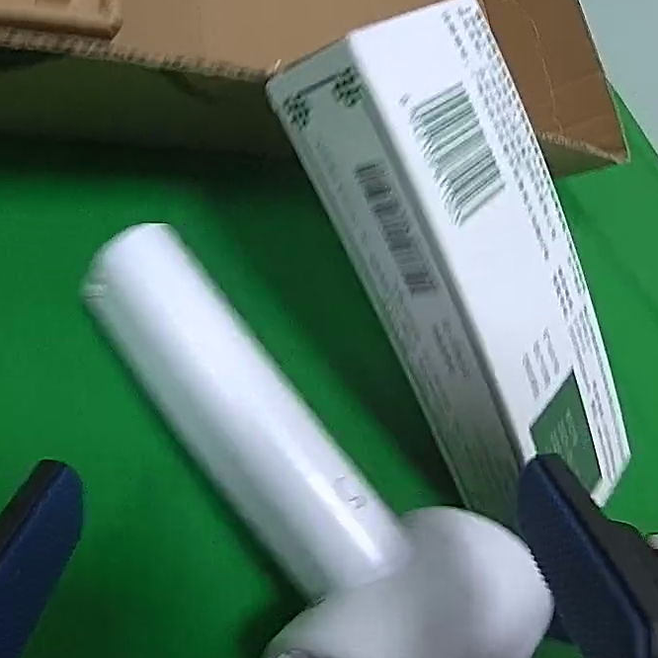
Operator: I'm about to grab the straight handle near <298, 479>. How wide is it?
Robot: Something like 3.5 cm.
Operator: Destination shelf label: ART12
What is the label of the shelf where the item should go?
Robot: The shelf label is ART12.
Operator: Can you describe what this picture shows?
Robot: A white object with a long straight cylinder and a rounded end lies on a green surface beside a white printed box, with an open cardboard box behind them and dark gripper fingers at the edges.
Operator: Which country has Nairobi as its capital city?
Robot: Kenya
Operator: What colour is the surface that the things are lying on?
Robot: Bright green
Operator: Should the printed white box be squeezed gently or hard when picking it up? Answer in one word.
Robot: Gently
